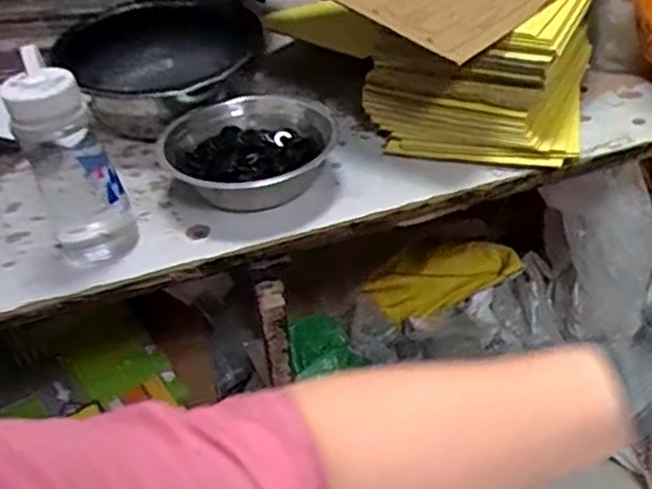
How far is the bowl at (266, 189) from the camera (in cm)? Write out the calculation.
Endpoints: (159, 162), (336, 123)
Actual span ≈ 19.2 cm
Span in the image = sqrt((336 - 159)^2 + (162 - 123)^2) = 181 px
Focal length ≈ 680 px
Distance from the camera = focal length * actual span / span in the image = 680 * 19.2 / 181 = 72.1 cm
